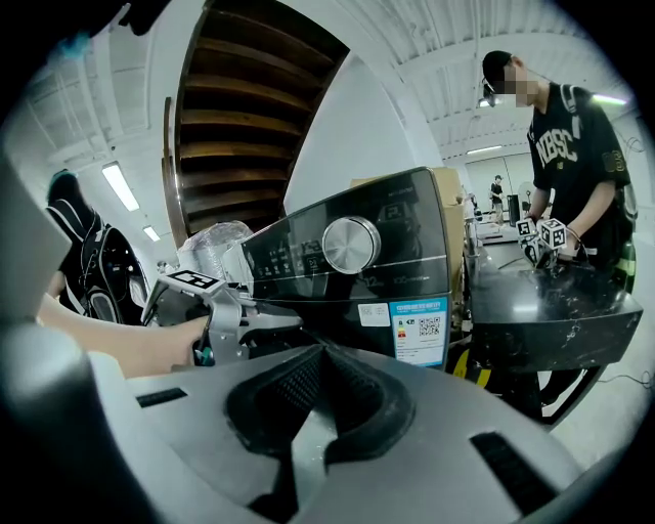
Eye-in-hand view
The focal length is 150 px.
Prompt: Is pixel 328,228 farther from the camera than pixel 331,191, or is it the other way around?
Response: pixel 331,191

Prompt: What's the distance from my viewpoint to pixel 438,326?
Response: ~15.3 cm

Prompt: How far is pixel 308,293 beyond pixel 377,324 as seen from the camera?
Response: ~4.5 cm

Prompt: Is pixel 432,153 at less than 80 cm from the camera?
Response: no

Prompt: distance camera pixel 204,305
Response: ~13.4 cm

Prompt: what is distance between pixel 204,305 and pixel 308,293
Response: ~14.2 cm

